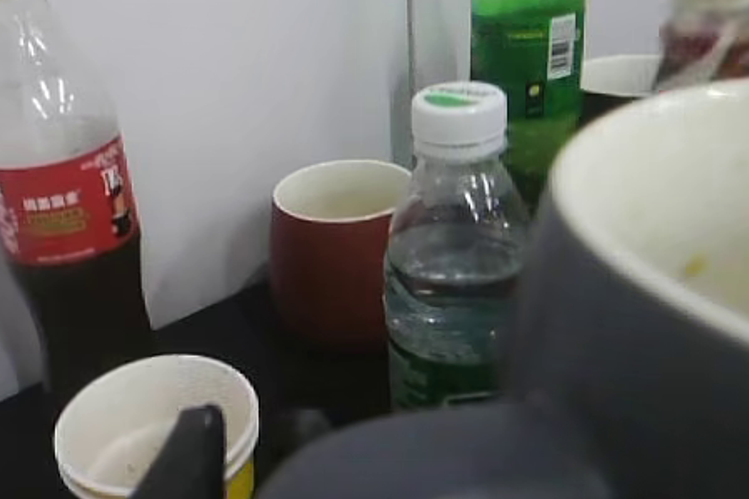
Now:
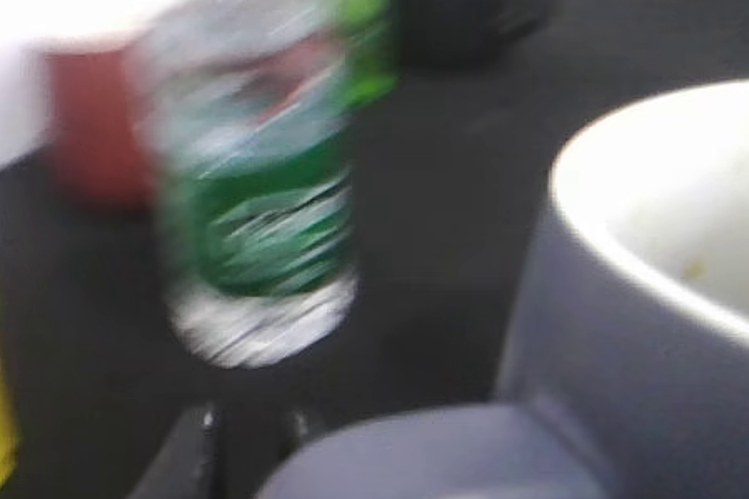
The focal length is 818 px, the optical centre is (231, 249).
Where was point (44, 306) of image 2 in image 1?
[267, 431]
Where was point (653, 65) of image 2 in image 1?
out of view
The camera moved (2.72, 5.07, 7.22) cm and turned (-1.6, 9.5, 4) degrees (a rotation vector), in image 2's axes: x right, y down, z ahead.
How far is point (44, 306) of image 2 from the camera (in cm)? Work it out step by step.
Match in image 1: (267, 431)
Lens distortion: small
With the camera's turn undone = (267, 431) rotated by (1.6, -9.5, -4) degrees = (143, 410)
Disparity in y = 410 - 306 = 104 px
Pixels from centre = 410 - 249 = 161 px
Depth = (focal length * move down - pixels from centre * move ahead) / disparity = (818 * 5.07 - 161 * 7.22) / 104 = (4147.26 - 1162.42) / 104 = 2984.84 / 104 = 28.7 cm
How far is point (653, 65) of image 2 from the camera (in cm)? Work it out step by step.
Match in image 1: out of view, so can't triangulate
Depth ≈ 44.2 cm
